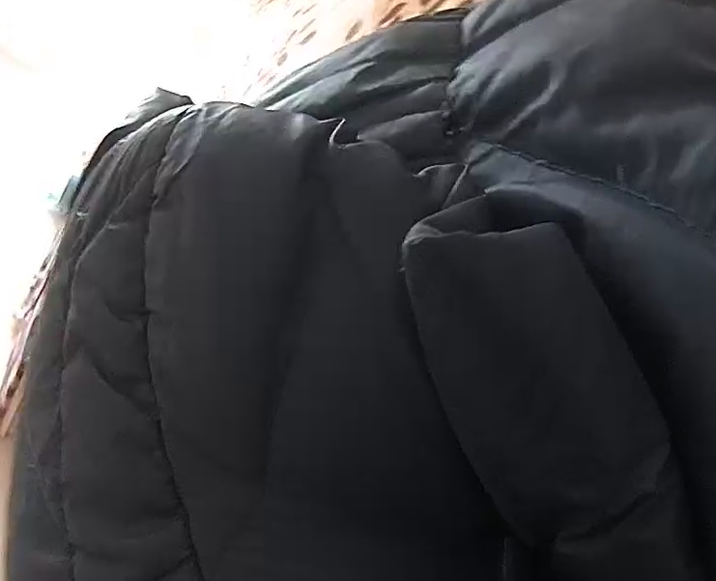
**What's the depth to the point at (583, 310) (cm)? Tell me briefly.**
10.9 centimetres or so.

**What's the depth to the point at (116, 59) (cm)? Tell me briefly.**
305.9 centimetres or so.

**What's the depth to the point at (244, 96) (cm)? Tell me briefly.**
69.9 centimetres or so.

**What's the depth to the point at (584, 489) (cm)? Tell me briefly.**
9.9 centimetres or so.

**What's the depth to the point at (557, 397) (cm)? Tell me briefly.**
10.6 centimetres or so.

